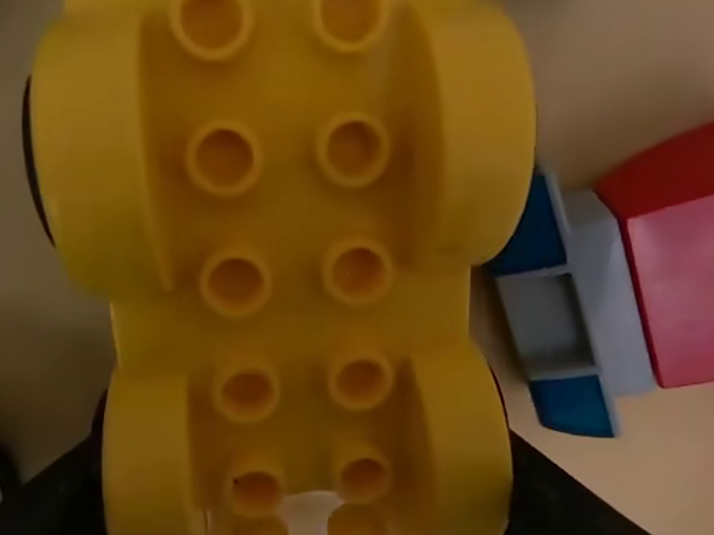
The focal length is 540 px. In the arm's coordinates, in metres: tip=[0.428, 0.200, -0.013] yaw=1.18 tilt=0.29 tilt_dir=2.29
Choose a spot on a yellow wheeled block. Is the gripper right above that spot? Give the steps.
Yellow wheeled block: at (282, 140)
Going straight down, the gripper lands at: (298, 454)
Offset right in the picture ≈ -0.005 m
Offset up in the picture ≈ 0.054 m
Picture right, in the arm's axes = (cos(yaw), sin(yaw)) = (cos(1.18), sin(1.18)) = (0.381, 0.925)
Picture up, in the arm's axes = (-sin(yaw), cos(yaw)) = (-0.925, 0.381)
Move = offset right × picture right + offset up × picture up = -0.005 × (0.381, 0.925) + 0.054 × (-0.925, 0.381) = (-0.052, 0.016) m
Goal = tip + move = (0.428, 0.200) + (-0.052, 0.016) = (0.376, 0.216) m
Distance to move = √((-0.052)² + 0.016²) = 0.054 m
Lined up (within 0.02 m)? 0.054 ≥ 0.02, so no
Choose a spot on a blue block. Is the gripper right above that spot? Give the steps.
Blue block: at (572, 405)
Going straight down, the gripper lands at: (298, 454)
Offset right in the picture ≈ 0.049 m
Offset up in the picture ≈ 0.008 m
Picture right, in the arm's axes = (cos(yaw), sin(yaw)) = (cos(1.18), sin(1.18)) = (0.381, 0.925)
Picture up, in the arm's axes = (-sin(yaw), cos(yaw)) = (-0.925, 0.381)
Move = offset right × picture right + offset up × picture up = 0.049 × (0.381, 0.925) + 0.008 × (-0.925, 0.381) = (0.011, 0.048) m
Goal = tip + move = (0.428, 0.200) + (0.011, 0.048) = (0.439, 0.248) m
Distance to move = √(0.011² + 0.048²) = 0.049 m
Lined up (within 0.02 m)? 0.049 ≥ 0.02, so no
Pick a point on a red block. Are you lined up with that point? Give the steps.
Red block: at (662, 194)
Going straight down, the gripper lands at: (298, 454)
Offset right in the picture ≈ 0.054 m
Offset up in the picture ≈ 0.046 m
Picture right, in the arm's axes = (cos(yaw), sin(yaw)) = (cos(1.18), sin(1.18)) = (0.381, 0.925)
Picture up, in the arm's axes = (-sin(yaw), cos(yaw)) = (-0.925, 0.381)
Move = offset right × picture right + offset up × picture up = 0.054 × (0.381, 0.925) + 0.046 × (-0.925, 0.381) = (-0.022, 0.067) m
Goal = tip + move = (0.428, 0.200) + (-0.022, 0.067) = (0.406, 0.267) m
Distance to move = √((-0.022)² + 0.067²) = 0.071 m
Lined up (within 0.02 m)? 0.071 ≥ 0.02, so no
